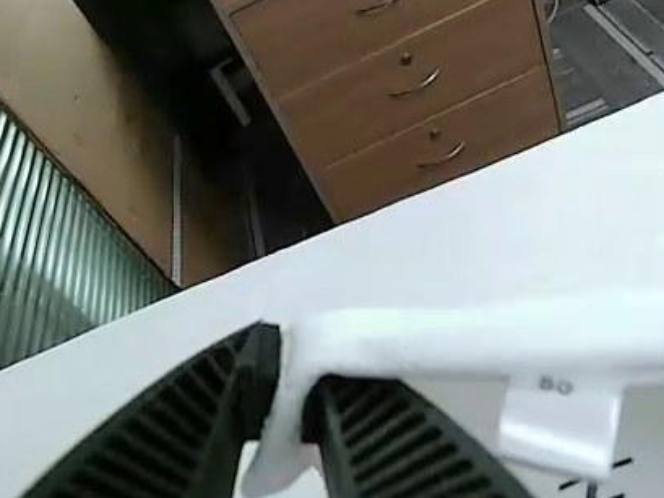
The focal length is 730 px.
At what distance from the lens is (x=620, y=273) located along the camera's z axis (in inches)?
19.44

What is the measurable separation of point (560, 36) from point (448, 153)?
2.065ft

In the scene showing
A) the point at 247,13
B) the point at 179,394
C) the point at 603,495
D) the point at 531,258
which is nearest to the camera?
the point at 179,394

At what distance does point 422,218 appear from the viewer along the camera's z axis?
0.603 metres

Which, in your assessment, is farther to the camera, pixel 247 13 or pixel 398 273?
pixel 247 13

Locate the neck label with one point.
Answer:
(559, 424)

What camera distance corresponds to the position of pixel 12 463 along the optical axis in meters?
0.596

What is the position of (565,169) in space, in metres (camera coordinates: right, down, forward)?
(0.184, -0.063, 0.579)

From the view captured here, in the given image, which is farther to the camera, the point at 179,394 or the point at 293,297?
the point at 293,297

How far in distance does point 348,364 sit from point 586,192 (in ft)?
1.574

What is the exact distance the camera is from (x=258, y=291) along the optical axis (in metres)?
0.620

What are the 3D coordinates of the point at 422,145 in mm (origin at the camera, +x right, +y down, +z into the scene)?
(210, -241, 1694)

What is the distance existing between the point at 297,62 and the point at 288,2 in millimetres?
126

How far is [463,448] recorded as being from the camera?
97 mm

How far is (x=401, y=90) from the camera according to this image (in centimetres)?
159.2

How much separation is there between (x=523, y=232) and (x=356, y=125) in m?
1.120

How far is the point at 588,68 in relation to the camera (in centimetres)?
193.1

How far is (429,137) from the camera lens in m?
1.684
